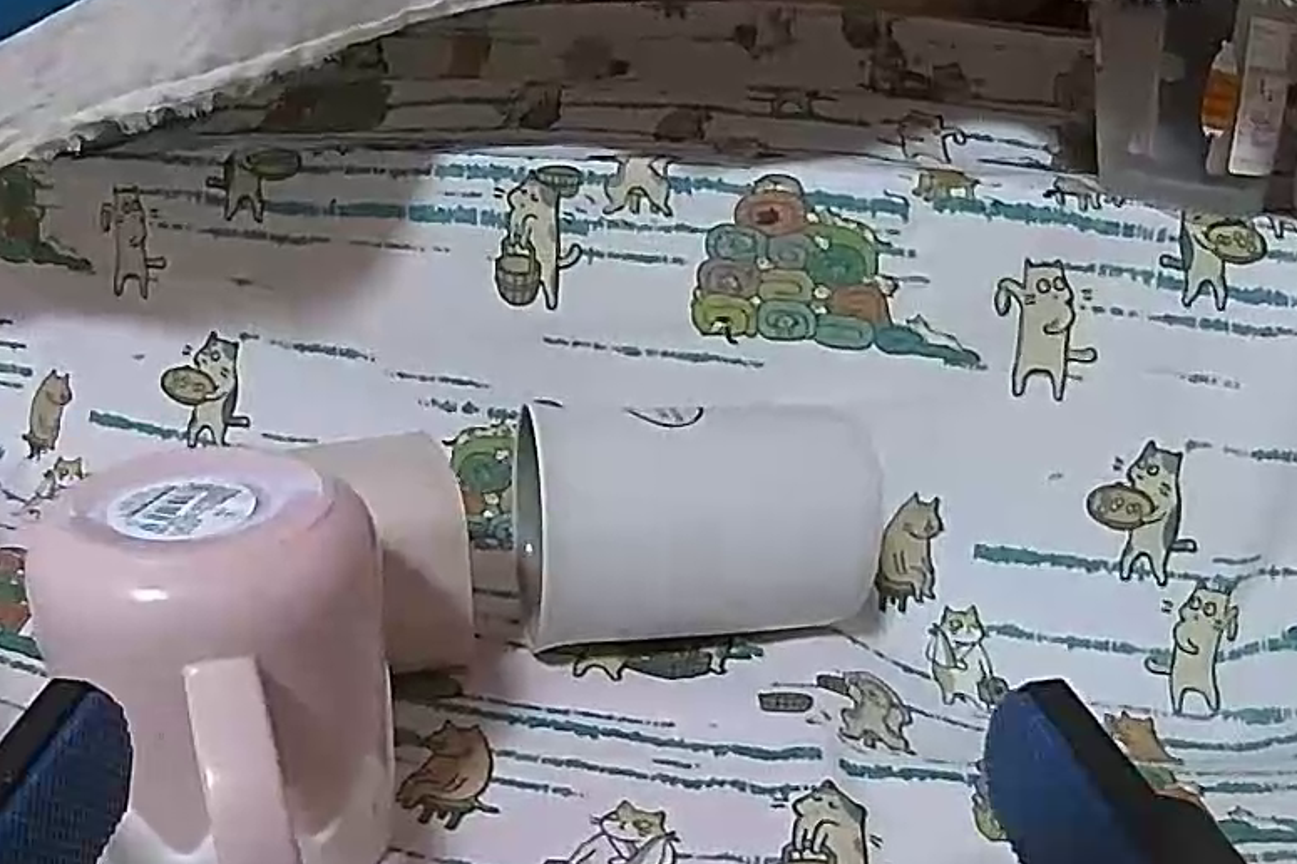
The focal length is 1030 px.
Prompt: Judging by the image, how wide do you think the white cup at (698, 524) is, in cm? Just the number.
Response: 7

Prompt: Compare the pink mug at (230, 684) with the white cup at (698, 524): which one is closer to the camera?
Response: pink mug

